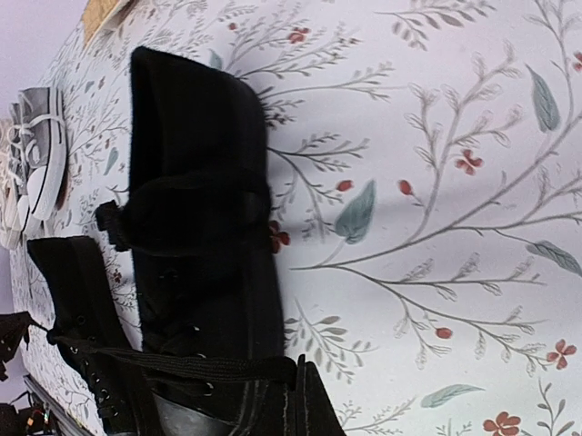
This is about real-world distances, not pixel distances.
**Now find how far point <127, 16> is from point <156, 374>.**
397 mm

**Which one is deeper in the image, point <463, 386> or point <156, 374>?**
point <156, 374>

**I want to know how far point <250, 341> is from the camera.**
146 mm

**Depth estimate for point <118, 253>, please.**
255 mm

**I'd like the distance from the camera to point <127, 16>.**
298 mm

